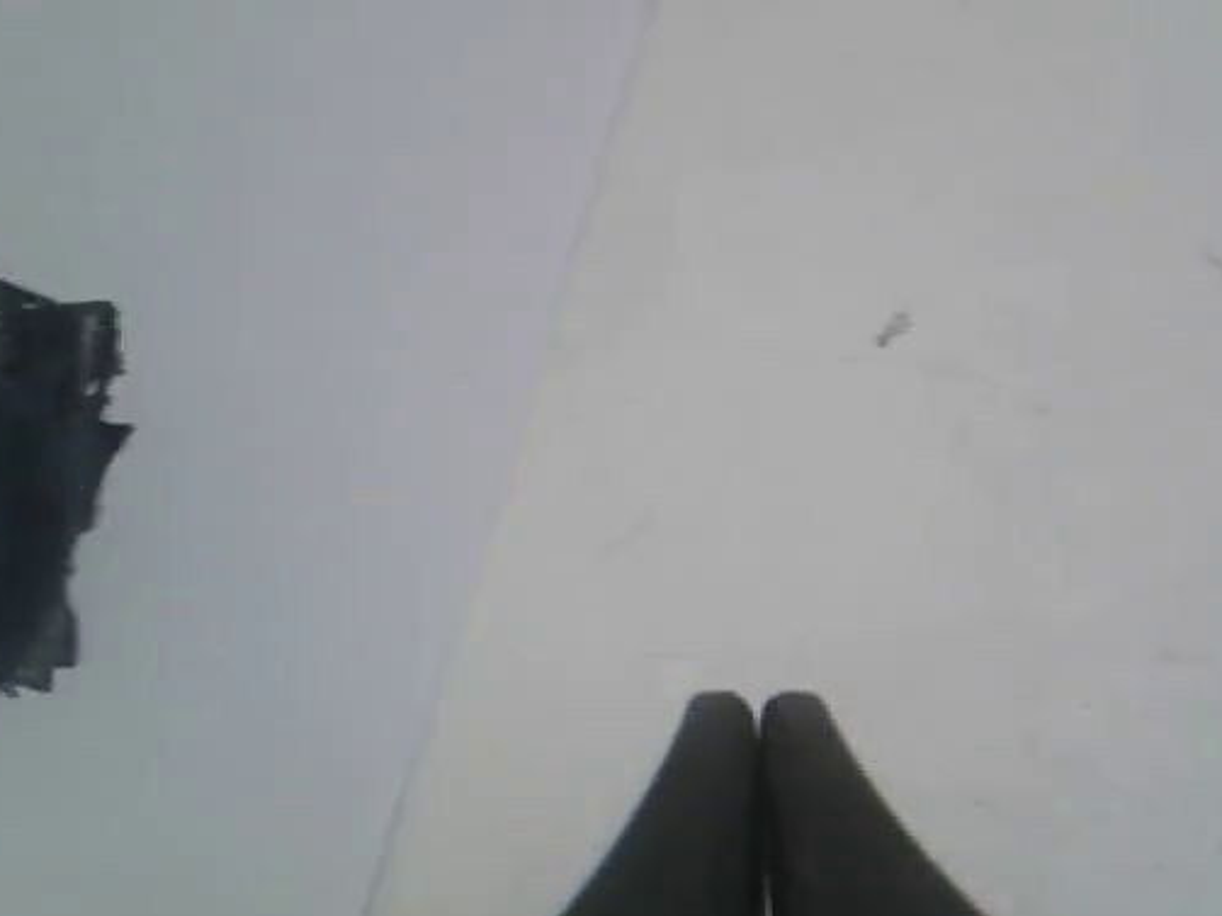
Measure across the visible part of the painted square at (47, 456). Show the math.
Physical span: about 8.1 cm
Endpoints: (47, 297), (47, 691)
Span in pixels = 691 - 297 = 394 px
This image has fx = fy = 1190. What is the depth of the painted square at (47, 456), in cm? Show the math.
Distance from the camera = focal length * physical span / span in pixels = 1190 * 8.1 / 394 = 24.5 cm
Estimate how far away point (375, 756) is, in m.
0.249
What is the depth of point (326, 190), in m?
0.228
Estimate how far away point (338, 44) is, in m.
0.222
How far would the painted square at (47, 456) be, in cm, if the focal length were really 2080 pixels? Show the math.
Distance from the camera = focal length * physical span / span in pixels = 2080 * 8.1 / 394 = 42.8 cm
